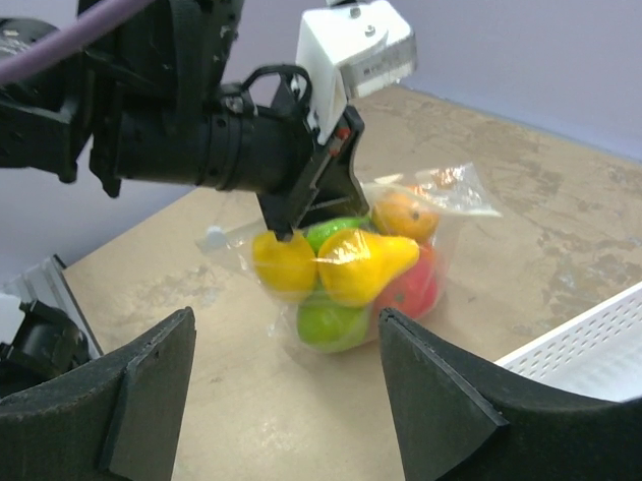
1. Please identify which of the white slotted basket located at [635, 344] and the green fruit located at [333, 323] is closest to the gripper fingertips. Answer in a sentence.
The green fruit is nearest.
